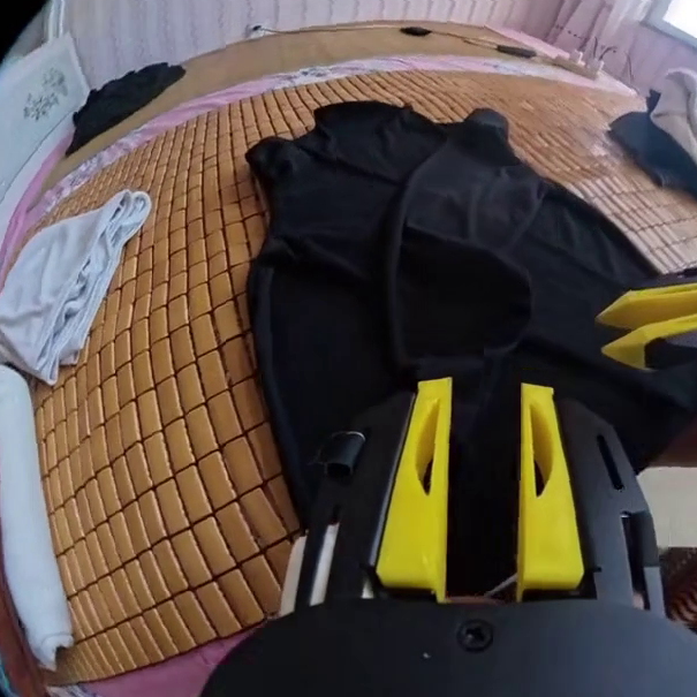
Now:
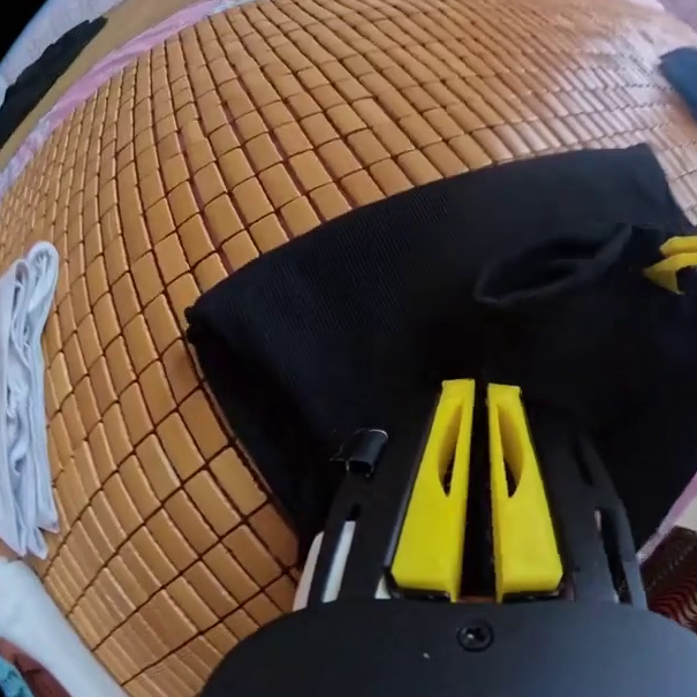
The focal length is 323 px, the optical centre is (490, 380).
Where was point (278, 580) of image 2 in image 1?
[220, 393]
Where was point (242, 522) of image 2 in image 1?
[217, 347]
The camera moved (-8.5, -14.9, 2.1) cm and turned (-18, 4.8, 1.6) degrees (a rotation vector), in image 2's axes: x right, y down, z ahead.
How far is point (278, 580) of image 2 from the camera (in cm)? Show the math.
Same point in image 1: (220, 393)
Lens distortion: too large to triangulate
Estimated depth: about 13.6 cm
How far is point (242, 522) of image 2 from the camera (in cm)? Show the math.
Same point in image 1: (217, 347)
Lens distortion: too large to triangulate
Estimated depth: about 13.4 cm
